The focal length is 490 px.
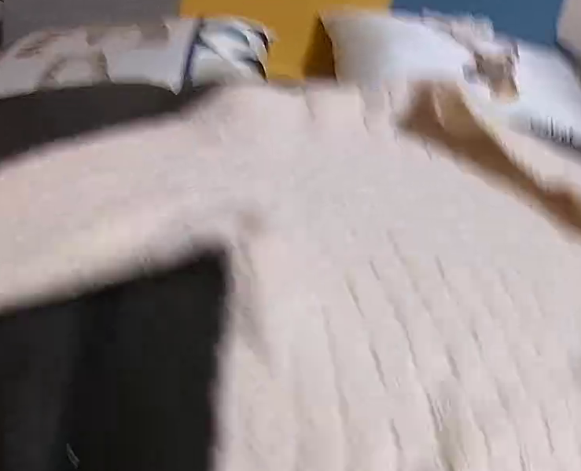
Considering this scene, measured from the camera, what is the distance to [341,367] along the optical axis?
0.592ft

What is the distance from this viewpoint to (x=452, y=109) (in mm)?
336

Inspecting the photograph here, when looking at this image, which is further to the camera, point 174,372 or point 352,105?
point 352,105

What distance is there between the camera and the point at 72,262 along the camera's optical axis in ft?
0.662

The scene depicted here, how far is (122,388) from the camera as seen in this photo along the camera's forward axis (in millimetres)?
166

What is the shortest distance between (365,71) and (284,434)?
0.673 m

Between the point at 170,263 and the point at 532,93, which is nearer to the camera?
the point at 170,263

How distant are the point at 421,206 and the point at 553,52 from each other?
858 mm

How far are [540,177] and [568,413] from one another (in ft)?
0.650

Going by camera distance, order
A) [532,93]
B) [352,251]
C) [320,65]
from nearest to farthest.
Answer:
[352,251], [532,93], [320,65]

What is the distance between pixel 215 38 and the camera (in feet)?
2.287

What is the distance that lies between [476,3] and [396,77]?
0.331m

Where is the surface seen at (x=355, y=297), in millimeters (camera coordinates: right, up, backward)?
(28, -27, -209)

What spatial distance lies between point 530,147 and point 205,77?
44.8cm

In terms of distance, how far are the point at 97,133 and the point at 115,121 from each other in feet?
0.066

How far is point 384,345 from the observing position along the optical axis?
0.191 m

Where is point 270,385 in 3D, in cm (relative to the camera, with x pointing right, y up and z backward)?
(-0.8, -5.4, -17.2)

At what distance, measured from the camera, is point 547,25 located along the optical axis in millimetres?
876

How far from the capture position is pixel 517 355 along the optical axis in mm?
196

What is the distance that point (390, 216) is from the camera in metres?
0.255

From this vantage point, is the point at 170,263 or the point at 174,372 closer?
the point at 174,372

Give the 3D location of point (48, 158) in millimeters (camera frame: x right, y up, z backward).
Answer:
(-142, 54, -261)

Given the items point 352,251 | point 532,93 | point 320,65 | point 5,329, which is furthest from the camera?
point 320,65
